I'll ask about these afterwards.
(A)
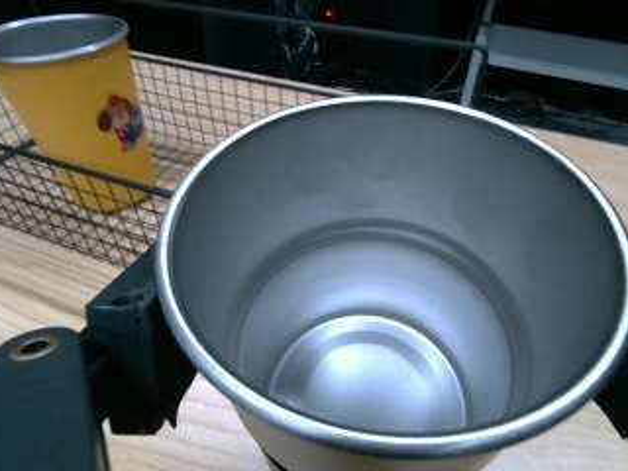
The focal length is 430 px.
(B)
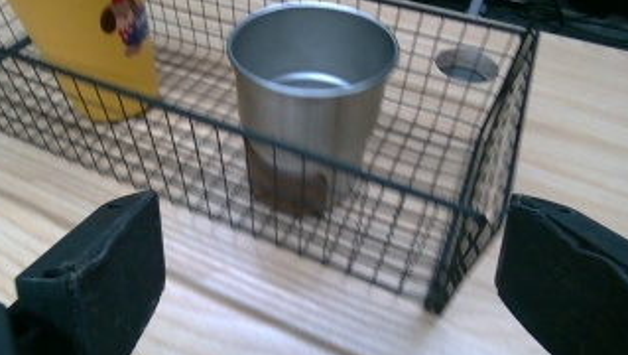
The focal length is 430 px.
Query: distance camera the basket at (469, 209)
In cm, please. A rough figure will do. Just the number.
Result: 15
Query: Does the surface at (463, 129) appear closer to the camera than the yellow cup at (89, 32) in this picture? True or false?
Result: False
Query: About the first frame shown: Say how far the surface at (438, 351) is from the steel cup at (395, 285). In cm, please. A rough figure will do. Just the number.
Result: 2
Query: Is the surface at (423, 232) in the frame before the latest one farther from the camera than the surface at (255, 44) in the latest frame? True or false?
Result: False
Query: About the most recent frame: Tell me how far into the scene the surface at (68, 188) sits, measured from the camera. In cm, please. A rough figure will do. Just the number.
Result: 25
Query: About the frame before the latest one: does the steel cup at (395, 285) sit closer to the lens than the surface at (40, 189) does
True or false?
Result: True
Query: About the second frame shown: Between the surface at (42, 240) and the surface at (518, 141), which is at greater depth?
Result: surface at (42, 240)
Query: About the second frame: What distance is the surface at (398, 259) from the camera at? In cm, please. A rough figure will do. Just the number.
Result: 22
